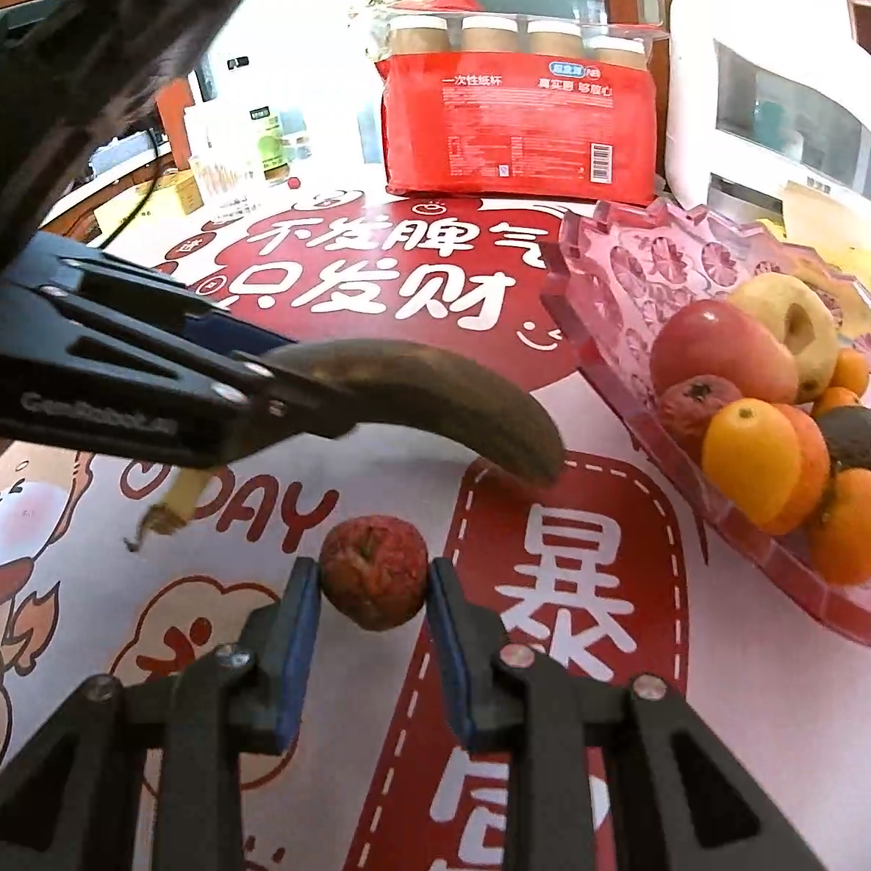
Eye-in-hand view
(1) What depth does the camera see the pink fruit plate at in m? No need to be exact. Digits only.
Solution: 0.19
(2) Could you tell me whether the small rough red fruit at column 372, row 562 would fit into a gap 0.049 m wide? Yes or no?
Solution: yes
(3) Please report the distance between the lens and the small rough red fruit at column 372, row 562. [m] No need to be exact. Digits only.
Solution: 0.11
